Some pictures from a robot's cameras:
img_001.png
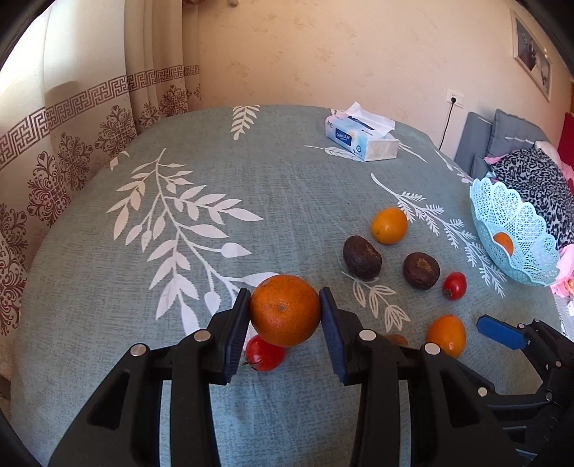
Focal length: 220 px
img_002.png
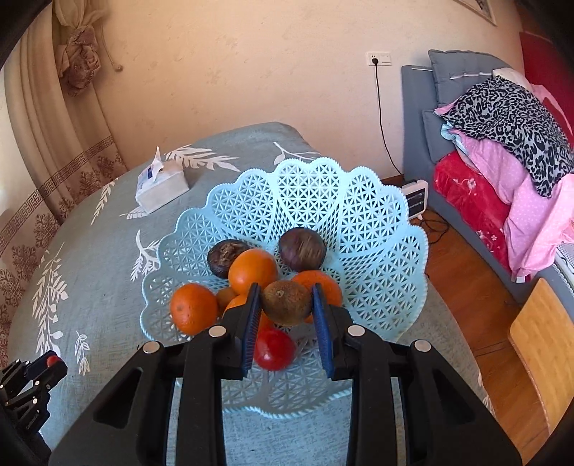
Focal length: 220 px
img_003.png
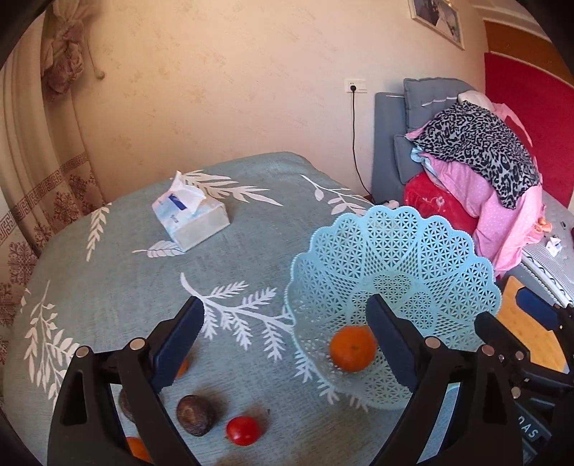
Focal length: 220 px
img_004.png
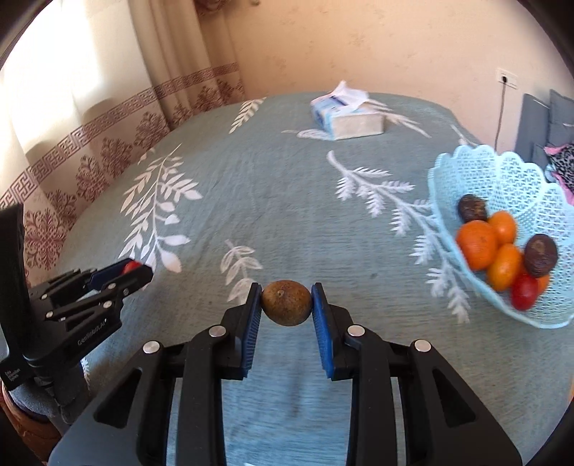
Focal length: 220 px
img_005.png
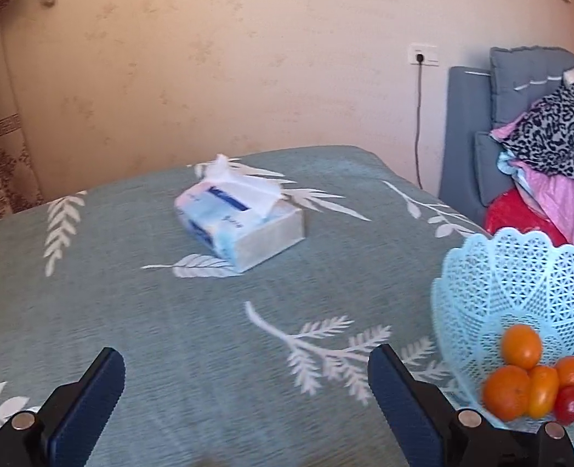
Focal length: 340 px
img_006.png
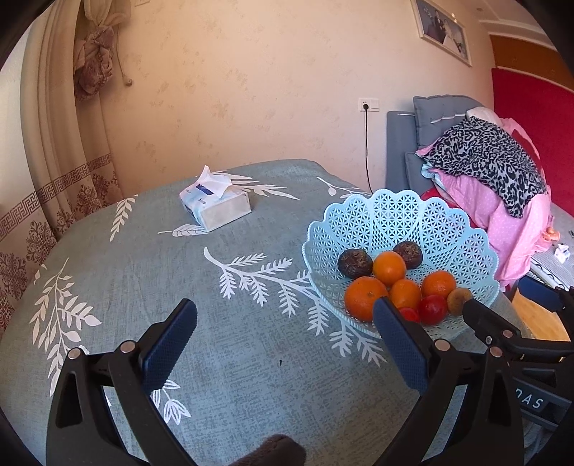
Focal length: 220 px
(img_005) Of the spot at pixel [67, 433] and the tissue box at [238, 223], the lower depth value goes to the spot at pixel [67, 433].
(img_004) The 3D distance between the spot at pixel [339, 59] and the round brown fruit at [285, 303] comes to 115.4 centimeters.
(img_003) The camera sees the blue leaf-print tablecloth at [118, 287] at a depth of 25.8 centimeters.
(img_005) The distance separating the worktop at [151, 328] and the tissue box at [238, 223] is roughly 13.1 centimeters.
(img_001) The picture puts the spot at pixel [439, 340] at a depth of 12.7 centimeters.
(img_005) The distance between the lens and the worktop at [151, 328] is 27.5 centimeters.
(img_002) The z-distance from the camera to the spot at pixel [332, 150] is 122.8 centimeters.
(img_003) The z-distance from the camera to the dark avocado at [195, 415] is 12.8 centimeters.
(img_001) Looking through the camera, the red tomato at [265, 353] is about 12.7 centimeters away.
